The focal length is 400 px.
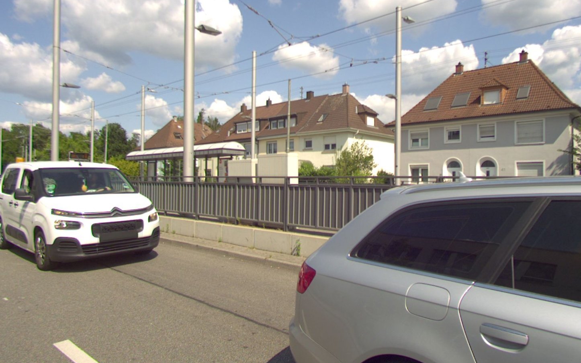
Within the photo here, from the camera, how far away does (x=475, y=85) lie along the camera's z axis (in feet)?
107

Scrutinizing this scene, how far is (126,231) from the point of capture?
22.1ft

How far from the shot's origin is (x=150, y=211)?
729 centimetres

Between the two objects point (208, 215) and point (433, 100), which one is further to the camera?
point (433, 100)

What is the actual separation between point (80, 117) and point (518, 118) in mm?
31901

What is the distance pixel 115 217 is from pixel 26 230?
168cm

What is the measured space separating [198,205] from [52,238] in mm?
3223

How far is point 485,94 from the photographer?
30.2 metres

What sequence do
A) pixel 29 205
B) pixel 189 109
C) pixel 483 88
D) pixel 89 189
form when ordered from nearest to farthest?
pixel 29 205, pixel 89 189, pixel 189 109, pixel 483 88

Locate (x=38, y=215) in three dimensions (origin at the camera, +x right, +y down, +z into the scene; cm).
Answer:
(-399, 52, 657)

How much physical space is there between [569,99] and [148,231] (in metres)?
32.1

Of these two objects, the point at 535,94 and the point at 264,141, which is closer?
the point at 535,94

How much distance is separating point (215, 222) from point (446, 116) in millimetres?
27179

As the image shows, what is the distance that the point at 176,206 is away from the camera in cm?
972

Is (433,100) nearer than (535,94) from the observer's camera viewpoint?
No

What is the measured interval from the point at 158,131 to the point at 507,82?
174ft

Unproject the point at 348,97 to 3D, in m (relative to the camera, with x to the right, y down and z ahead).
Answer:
(6.38, -8.84, 43.15)

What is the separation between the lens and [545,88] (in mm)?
27972

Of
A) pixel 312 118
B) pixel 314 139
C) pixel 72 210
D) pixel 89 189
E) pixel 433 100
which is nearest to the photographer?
pixel 72 210

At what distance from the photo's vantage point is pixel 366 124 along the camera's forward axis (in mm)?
41217

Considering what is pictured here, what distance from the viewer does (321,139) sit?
40.2 m

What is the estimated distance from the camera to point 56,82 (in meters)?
16.5

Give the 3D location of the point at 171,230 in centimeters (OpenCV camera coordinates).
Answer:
(-277, 111, 955)
